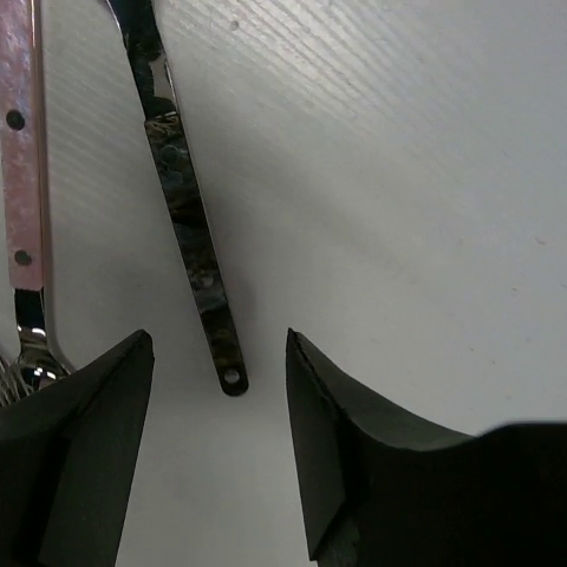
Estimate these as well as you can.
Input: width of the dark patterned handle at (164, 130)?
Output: 1.2 cm
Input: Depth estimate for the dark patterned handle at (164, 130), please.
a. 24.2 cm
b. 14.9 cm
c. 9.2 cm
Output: b. 14.9 cm
